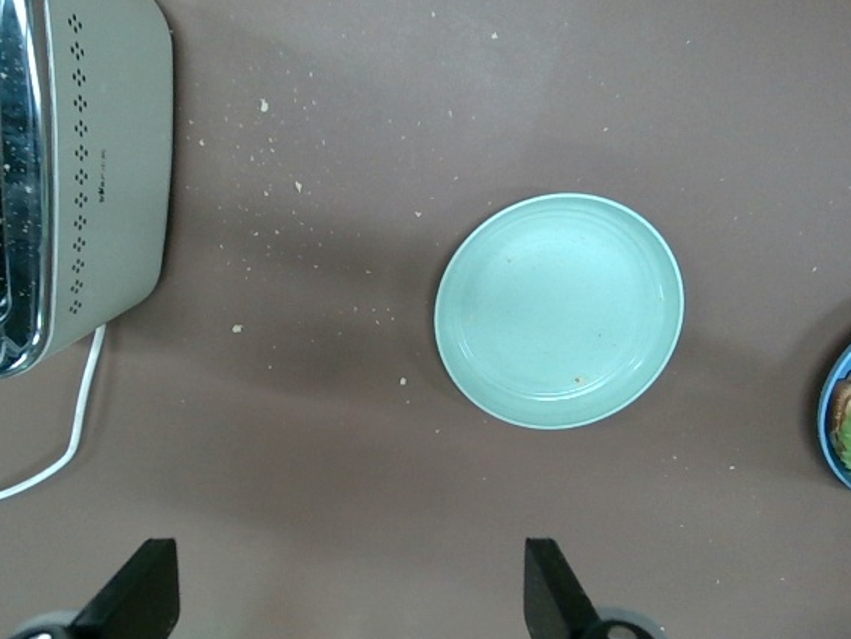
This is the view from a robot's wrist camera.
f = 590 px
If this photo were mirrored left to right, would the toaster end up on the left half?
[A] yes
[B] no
B
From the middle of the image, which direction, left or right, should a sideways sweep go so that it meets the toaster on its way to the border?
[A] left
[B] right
A
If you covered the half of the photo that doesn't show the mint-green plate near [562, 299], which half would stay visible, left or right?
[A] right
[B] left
A
